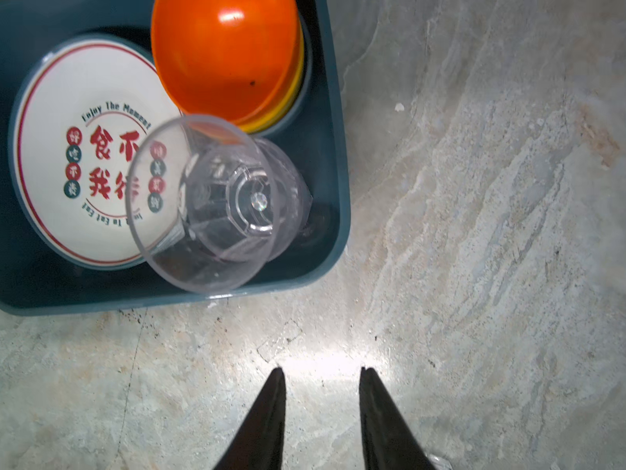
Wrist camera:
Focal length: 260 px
(1) The spot at (581, 236) is how far from the camera?
A: 57 mm
B: 114 mm
C: 228 mm
Solution: C
(2) Is the spot at (108, 395) set back farther from the camera than the spot at (387, 322)?
A: No
B: Yes
Solution: B
(3) Depth estimate for the spot at (377, 132), please.
A: 120 mm
B: 249 mm
Solution: B
(4) How far is the spot at (307, 367) away from the spot at (387, 322)?
A: 45 mm
B: 21 mm
C: 211 mm
D: 97 mm
Solution: D
(5) From the camera, how far is the spot at (339, 393)?
A: 550 mm
B: 282 mm
Solution: B
(6) distance from the spot at (339, 393) to the spot at (564, 42)?
A: 717 mm
B: 190 mm
C: 369 mm
Solution: C
